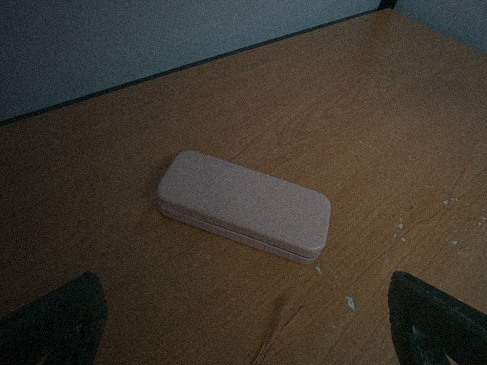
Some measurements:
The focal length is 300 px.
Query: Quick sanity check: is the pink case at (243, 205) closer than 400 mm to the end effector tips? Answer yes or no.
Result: Yes
